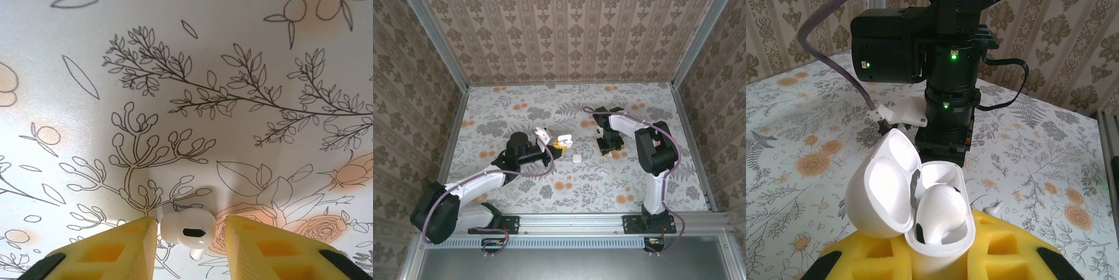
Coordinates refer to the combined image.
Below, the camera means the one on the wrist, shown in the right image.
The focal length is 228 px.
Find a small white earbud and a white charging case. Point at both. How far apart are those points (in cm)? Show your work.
Small white earbud: pixel (994, 207), depth ≈ 31.9 cm
White charging case: pixel (883, 195), depth ≈ 6.4 cm
Offset in the image plane ≈ 12.7 cm
Depth offset = 31.9 - 6.4 = 25.5 cm
Total distance = √(offset in the image plane² + depth offset²) = √(12.7² + 25.5²) = 28.5 cm
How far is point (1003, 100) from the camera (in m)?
0.574
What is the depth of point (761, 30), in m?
0.483
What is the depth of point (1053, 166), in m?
0.412
